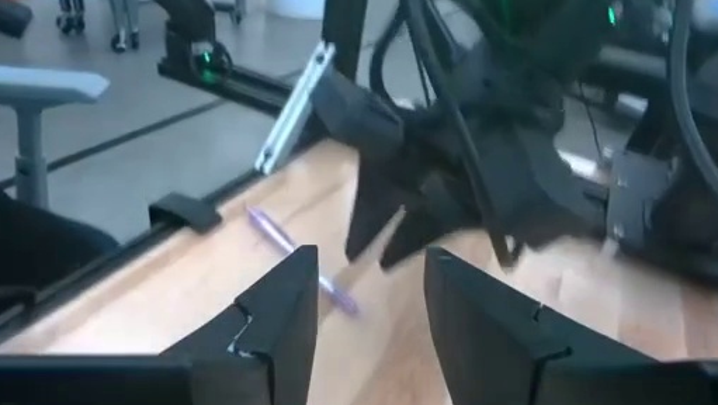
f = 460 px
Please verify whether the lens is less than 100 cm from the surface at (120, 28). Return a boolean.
False

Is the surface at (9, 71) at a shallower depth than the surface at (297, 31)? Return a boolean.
True

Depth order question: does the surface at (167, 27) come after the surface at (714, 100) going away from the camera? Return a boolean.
True

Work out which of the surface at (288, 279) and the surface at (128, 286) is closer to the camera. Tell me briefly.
The nearer one is the surface at (288, 279).

